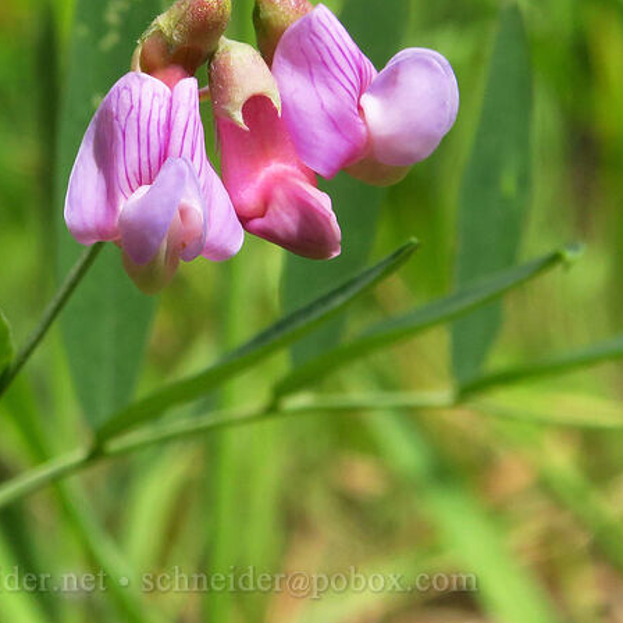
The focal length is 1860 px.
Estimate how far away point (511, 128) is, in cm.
16.5
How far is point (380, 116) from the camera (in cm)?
12.8
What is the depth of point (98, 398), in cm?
16.2
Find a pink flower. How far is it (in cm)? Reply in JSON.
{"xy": [149, 181], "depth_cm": 12.7}
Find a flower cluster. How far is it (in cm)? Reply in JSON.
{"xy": [252, 128], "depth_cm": 13.2}
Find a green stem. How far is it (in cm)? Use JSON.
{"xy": [39, 480], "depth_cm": 15.2}
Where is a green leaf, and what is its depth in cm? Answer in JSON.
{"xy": [88, 79], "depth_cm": 15.6}
